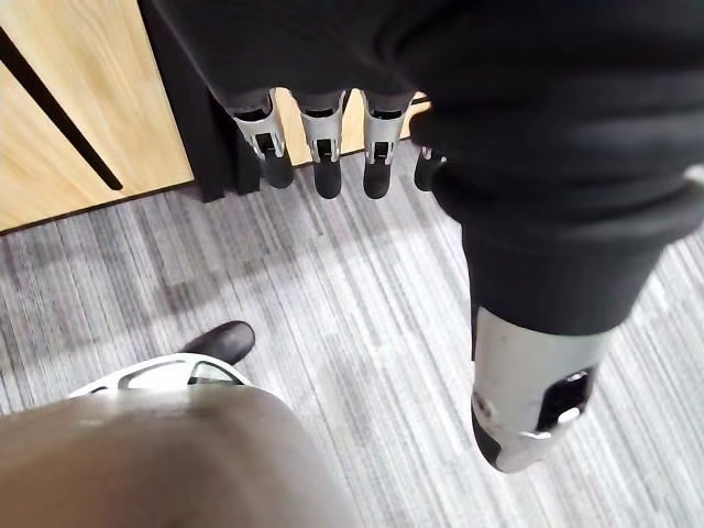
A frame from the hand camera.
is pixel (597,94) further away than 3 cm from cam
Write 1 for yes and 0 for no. 1
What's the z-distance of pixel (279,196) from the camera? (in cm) 69.7 cm
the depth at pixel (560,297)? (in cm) 7.0 cm
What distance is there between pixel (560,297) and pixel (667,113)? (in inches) 1.4 in
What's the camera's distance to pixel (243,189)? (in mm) 657 mm
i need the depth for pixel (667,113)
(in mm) 46 mm
